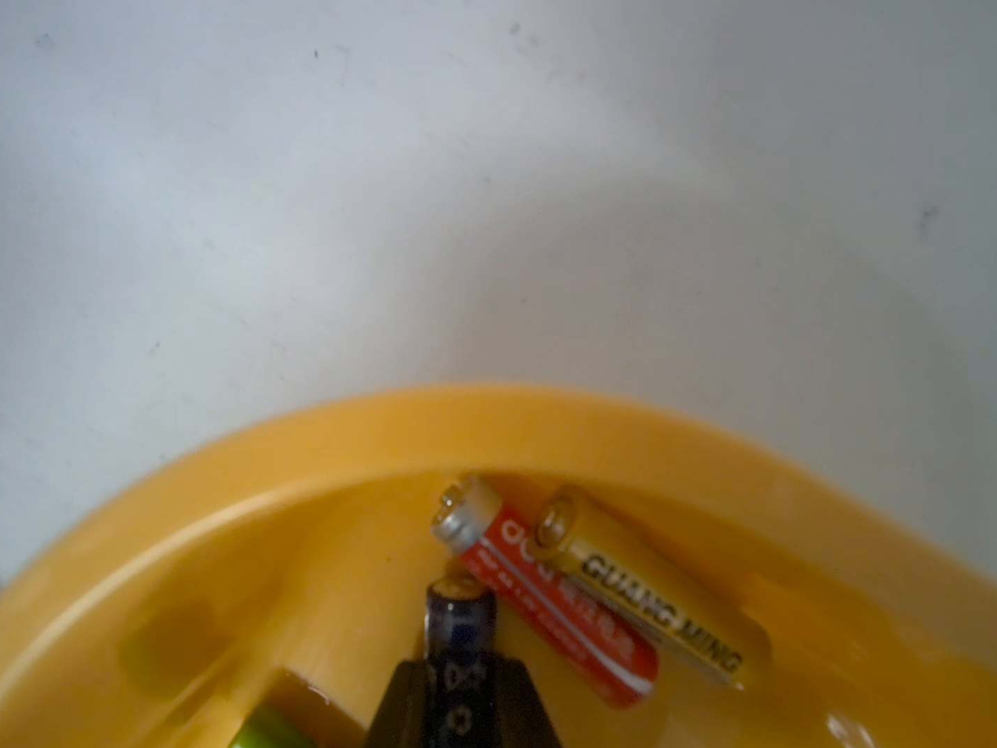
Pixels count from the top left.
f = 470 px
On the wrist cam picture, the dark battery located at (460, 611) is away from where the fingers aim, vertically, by 2.4 cm up.
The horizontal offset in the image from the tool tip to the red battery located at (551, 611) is 1.7 cm to the right.
